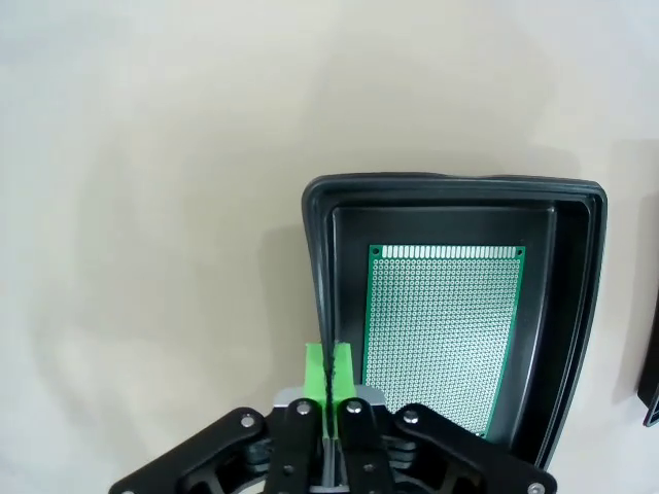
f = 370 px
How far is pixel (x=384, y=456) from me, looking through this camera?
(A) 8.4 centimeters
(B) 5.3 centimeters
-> (A) 8.4 centimeters
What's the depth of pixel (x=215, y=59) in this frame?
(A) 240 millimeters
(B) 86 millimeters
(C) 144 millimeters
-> (C) 144 millimeters
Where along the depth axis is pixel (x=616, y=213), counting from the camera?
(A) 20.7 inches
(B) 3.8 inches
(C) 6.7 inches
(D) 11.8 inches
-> (C) 6.7 inches
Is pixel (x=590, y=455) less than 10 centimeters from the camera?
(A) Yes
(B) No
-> (B) No
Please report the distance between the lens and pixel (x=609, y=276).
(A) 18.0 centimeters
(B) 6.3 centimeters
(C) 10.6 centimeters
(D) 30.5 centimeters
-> (A) 18.0 centimeters
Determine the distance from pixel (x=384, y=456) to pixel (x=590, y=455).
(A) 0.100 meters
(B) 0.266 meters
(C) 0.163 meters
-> (B) 0.266 meters
